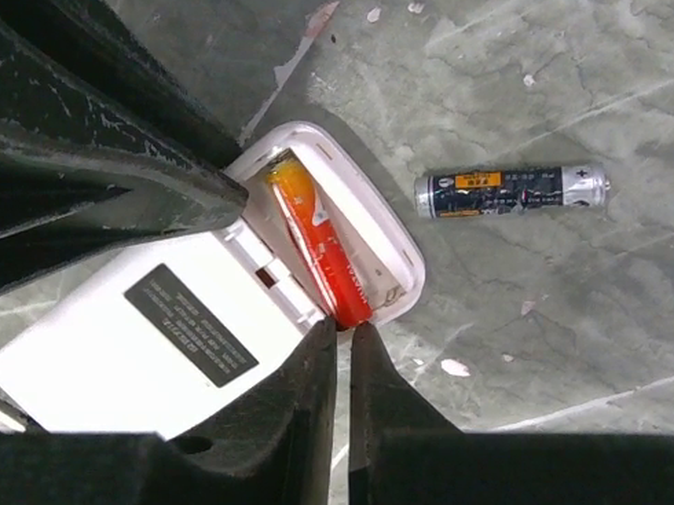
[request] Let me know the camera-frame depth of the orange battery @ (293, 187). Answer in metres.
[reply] 0.143 m, roughly.
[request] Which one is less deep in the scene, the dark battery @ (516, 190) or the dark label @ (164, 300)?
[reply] The dark battery sits closer.
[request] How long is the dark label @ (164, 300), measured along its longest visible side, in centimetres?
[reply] It measures roughly 3.6 cm.
